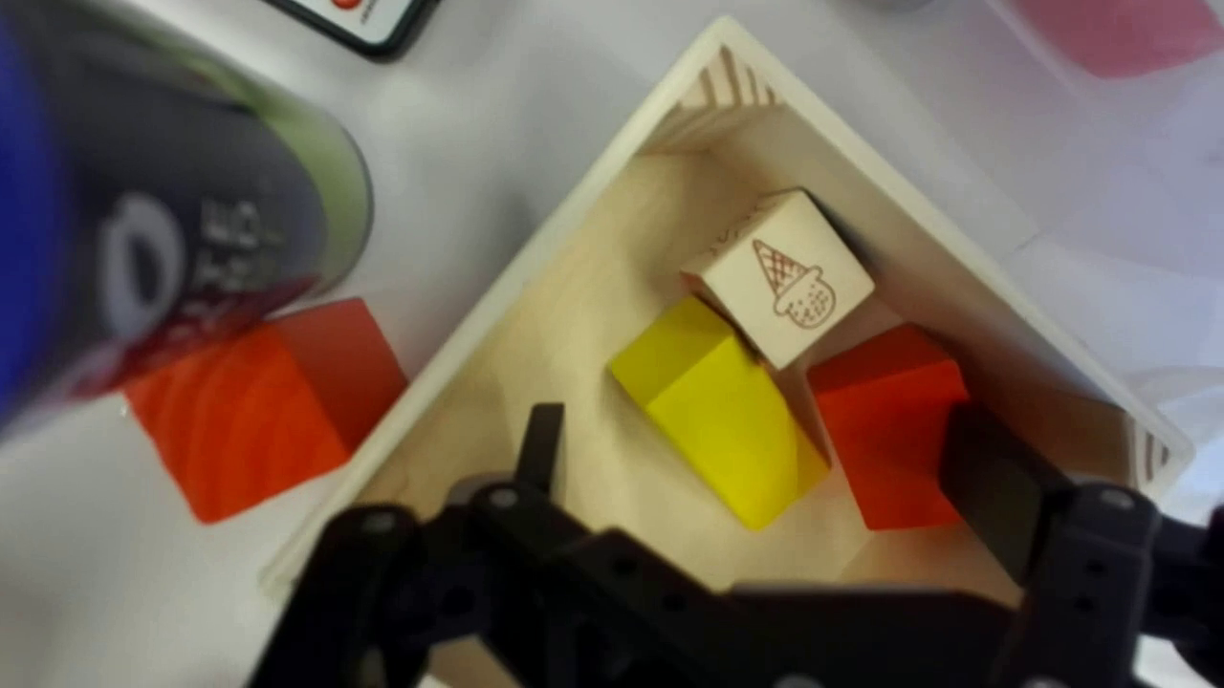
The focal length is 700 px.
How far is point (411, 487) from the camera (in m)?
0.18
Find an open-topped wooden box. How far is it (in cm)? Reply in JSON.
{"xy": [586, 287], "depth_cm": 17.7}
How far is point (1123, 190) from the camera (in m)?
0.19
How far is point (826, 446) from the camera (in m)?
0.18
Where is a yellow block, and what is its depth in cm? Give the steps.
Position in the image: (720, 416)
Edges: (649, 326), (799, 497)
Apparent size = √((799 − 649)² + (497 − 326)²) = 227 px
Real size ≈ 5.5 cm
Depth = focal length × real size / apparent size = 700 × 5.5 / 227 = 17.0 cm
